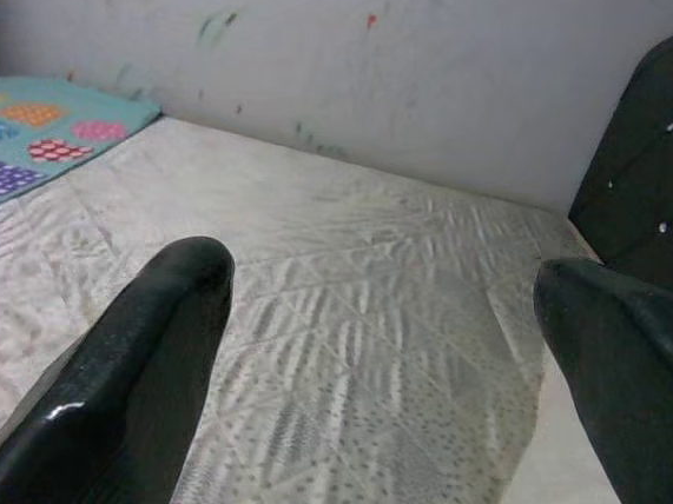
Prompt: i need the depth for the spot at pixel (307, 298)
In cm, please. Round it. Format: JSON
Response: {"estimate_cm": 76}

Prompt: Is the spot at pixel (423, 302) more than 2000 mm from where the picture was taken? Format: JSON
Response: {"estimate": false}

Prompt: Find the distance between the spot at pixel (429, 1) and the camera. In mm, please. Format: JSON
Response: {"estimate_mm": 1180}

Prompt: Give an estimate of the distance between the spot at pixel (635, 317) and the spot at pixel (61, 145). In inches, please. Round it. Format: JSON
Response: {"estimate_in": 48}

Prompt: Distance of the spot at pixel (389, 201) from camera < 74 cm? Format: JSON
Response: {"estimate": false}

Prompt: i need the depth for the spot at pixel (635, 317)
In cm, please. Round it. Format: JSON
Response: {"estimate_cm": 7}

